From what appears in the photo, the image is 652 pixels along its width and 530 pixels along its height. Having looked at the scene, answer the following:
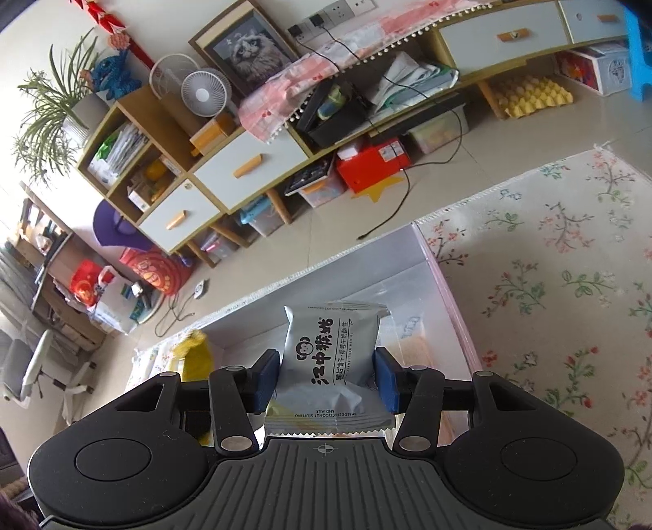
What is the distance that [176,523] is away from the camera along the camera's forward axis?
0.032m

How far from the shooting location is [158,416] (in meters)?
0.061

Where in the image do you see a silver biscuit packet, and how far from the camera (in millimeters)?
[330,359], 119 millimeters

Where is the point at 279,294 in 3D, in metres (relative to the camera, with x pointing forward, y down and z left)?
(0.274, 0.011, 0.043)

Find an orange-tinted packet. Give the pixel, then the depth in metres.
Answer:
(412, 347), 0.214 metres

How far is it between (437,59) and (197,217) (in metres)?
1.021

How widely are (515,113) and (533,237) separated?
891mm

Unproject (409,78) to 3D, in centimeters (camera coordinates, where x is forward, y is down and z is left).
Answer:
(72.1, -59.3, -24.0)

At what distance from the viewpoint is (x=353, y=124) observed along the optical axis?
0.824 meters

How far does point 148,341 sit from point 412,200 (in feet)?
4.471

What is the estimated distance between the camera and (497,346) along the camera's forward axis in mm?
177

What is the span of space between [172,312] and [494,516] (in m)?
1.502

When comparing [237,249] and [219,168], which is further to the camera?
[237,249]

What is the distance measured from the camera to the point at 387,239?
9.32 inches

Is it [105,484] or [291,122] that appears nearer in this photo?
[105,484]

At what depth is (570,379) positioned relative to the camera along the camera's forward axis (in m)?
0.133

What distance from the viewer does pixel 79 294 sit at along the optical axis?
4.366ft

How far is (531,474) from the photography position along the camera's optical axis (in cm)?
4.0

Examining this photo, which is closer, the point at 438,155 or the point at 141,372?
the point at 141,372
